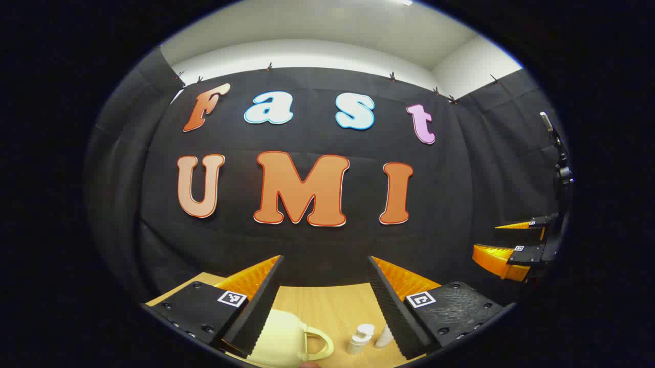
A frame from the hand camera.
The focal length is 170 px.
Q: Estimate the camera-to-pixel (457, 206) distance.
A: about 0.721 meters
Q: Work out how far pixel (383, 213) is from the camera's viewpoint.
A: about 0.691 meters
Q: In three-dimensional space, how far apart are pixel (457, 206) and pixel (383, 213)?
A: about 0.498 meters
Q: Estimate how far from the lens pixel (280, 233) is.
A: about 0.656 meters
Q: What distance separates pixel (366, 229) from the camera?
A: about 0.687 meters
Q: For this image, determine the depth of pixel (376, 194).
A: about 0.694 meters
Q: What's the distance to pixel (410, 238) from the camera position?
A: about 0.696 meters
